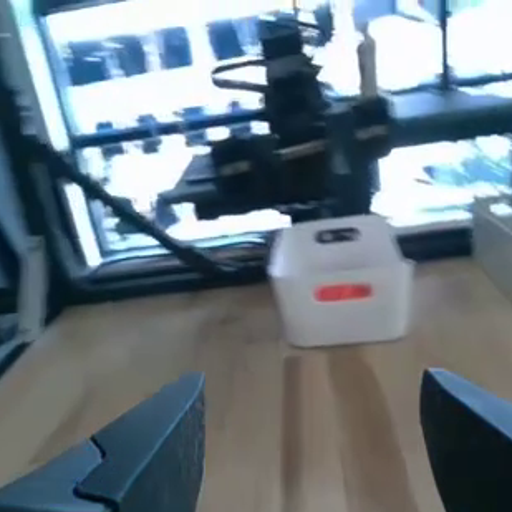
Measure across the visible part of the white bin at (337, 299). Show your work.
True size: about 13.3 cm
Opposite edges: (273, 287), (412, 274)
Size in the image = sqrt((412 - 273)^2 + (287 - 274)^2) = 140 px
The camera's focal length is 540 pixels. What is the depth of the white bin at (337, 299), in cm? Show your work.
Distance from the camera = focal length * true size / size in the image = 540 * 13.3 / 140 = 51.3 cm
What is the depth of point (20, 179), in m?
0.686
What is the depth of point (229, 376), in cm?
51.9
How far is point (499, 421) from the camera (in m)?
0.079
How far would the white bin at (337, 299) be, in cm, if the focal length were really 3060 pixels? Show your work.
Distance from the camera = focal length * true size / size in the image = 3060 * 13.3 / 140 = 290.7 cm
